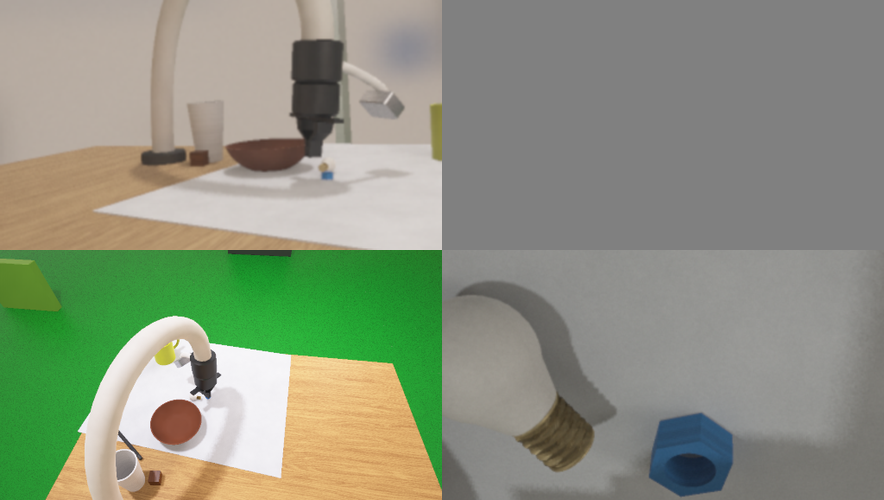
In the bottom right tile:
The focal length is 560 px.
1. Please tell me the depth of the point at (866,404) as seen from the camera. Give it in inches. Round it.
4
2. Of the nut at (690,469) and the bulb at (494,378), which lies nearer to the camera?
bulb
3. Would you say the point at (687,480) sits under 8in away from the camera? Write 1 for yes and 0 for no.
1
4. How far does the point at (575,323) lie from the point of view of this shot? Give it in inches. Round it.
4
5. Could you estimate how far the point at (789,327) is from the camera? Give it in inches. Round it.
4
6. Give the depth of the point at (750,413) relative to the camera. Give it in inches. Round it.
5
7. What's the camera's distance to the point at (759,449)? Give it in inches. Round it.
5
